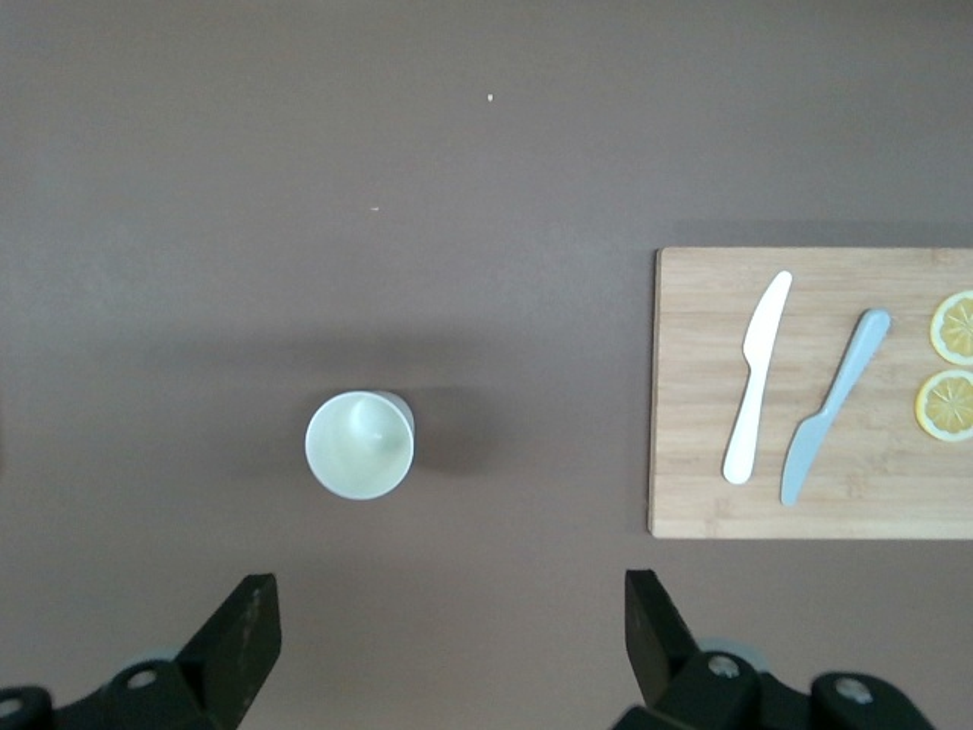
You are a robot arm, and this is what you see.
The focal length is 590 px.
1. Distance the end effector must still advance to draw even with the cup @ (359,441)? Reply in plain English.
The approach-axis offset between the TCP and the cup @ (359,441) is 32.3 centimeters.
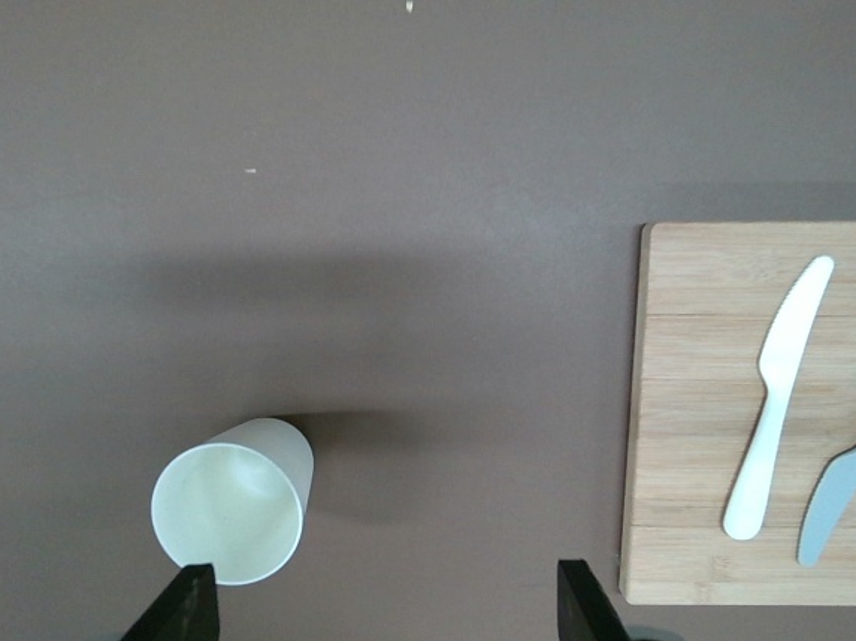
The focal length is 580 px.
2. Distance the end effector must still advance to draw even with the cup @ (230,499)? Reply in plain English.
The approach-axis offset between the TCP and the cup @ (230,499) is 18.0 centimeters.
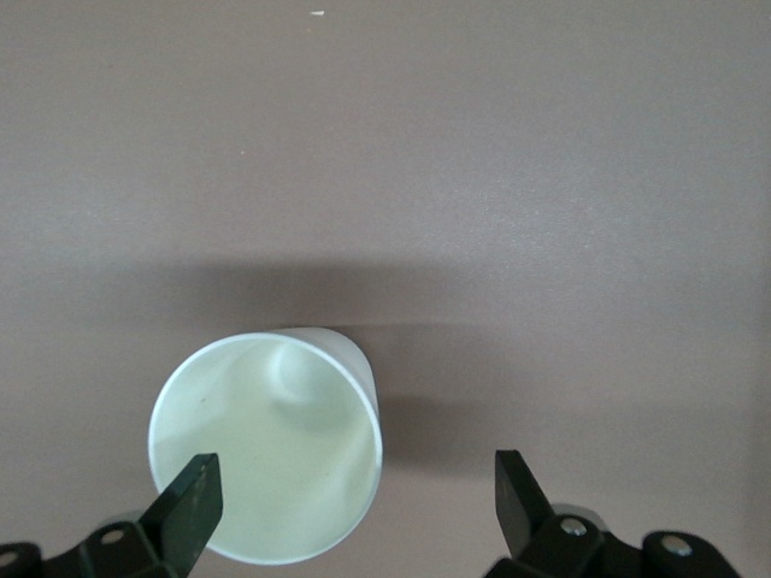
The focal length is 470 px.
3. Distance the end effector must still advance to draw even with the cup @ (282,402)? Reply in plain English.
The approach-axis offset between the TCP and the cup @ (282,402) is 6.3 centimeters.
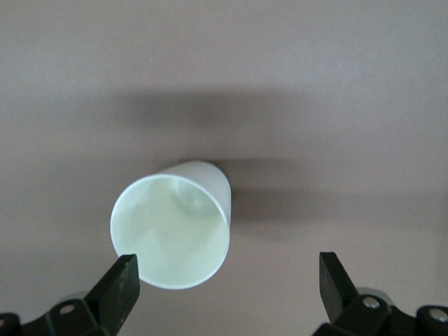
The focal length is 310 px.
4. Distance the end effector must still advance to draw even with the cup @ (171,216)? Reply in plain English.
The approach-axis offset between the TCP and the cup @ (171,216) is 9.1 centimeters.
